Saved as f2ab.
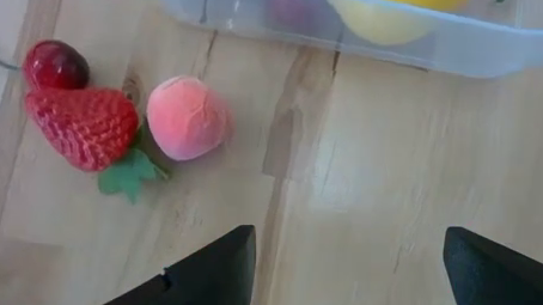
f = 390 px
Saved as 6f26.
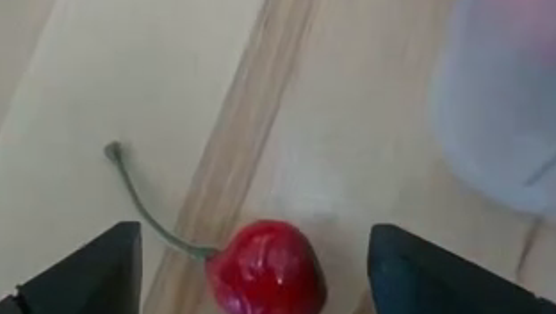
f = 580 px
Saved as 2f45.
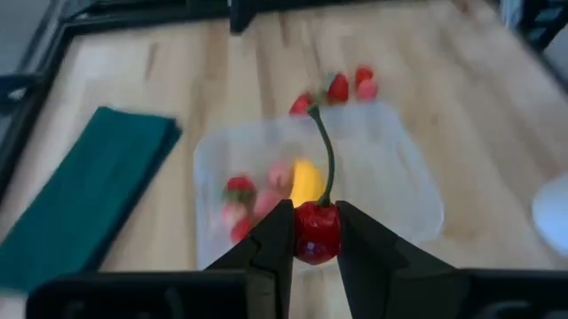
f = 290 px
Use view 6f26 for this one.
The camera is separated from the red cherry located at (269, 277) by 11.8 centimeters.
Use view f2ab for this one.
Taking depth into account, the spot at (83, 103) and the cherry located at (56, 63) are 2.3 centimeters apart.
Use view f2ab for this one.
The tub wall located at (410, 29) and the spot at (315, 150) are 6.4 centimeters apart.
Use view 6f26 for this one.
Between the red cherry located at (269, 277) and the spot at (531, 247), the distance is 6.2 centimeters.
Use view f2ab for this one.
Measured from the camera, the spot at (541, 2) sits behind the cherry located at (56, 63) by 2.9 centimeters.
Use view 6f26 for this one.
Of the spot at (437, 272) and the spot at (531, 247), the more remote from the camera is the spot at (531, 247).
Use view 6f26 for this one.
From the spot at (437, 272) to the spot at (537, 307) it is 1.4 centimeters.
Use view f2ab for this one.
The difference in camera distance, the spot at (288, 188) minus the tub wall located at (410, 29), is 3.0 centimeters.
